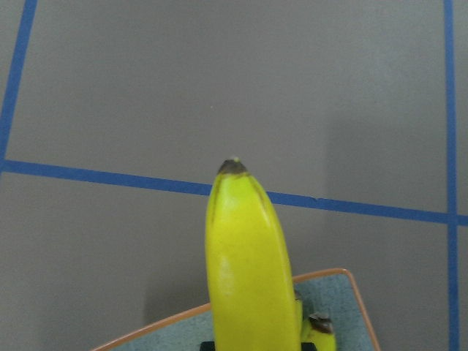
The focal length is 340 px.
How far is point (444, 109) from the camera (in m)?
0.31
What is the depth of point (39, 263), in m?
0.27
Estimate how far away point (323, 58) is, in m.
0.31
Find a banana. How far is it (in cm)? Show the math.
Pixel: (251, 290)
Endpoints: (206, 262), (287, 252)
Size in pixels = sqrt((287 - 206)^2 + (262 - 252)^2) = 82 px
True size: about 3.5 cm
Depth = focal length * true size / size in pixels = 340 * 3.5 / 82 = 14.5 cm
